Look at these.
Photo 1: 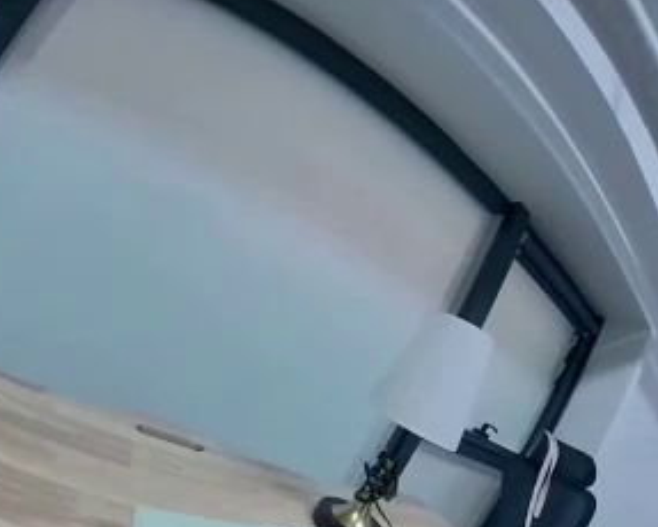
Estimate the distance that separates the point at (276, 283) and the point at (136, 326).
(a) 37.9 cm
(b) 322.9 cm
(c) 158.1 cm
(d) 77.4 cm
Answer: a
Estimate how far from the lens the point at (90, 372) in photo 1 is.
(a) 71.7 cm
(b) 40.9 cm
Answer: a
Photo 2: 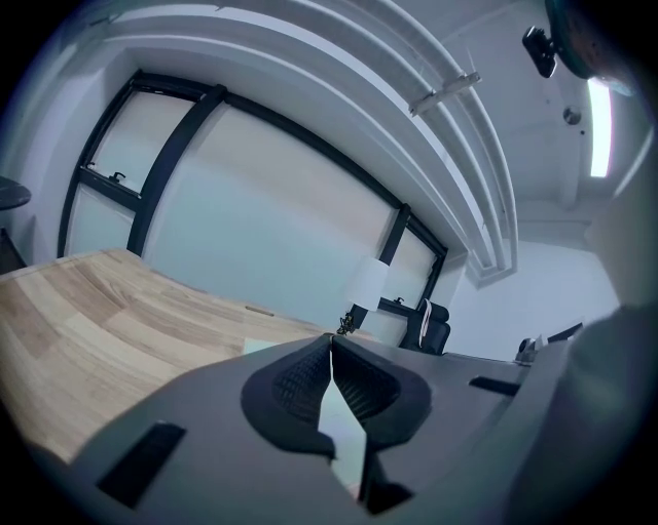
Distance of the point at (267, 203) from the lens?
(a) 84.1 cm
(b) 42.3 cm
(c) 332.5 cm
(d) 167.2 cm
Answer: a
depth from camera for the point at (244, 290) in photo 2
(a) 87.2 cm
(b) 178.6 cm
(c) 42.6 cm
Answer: a
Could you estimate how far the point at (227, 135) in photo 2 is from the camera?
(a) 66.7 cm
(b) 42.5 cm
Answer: a
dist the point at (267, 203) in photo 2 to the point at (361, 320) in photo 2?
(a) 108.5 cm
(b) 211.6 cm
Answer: a
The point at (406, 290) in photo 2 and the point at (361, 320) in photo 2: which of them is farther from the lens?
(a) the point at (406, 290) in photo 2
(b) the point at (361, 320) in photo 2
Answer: a
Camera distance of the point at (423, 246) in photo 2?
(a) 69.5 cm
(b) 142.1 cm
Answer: b
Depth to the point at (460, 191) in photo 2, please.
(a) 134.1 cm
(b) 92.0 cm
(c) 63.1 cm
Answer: b
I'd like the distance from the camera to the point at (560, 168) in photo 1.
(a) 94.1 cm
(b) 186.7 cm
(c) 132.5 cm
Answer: a
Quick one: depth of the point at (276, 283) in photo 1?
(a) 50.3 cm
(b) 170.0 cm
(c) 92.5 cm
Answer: c
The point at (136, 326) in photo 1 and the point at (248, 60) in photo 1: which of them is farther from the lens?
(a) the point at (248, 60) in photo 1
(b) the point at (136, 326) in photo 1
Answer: a
